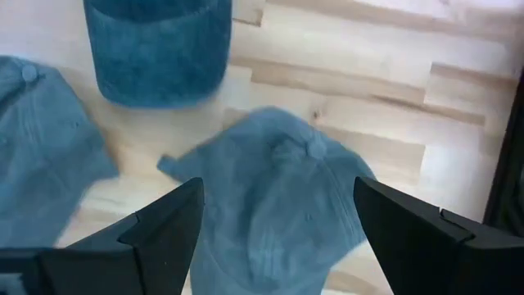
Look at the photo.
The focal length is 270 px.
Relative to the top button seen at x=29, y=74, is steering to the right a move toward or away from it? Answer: Away from
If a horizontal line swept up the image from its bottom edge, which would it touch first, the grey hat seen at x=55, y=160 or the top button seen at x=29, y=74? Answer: The grey hat
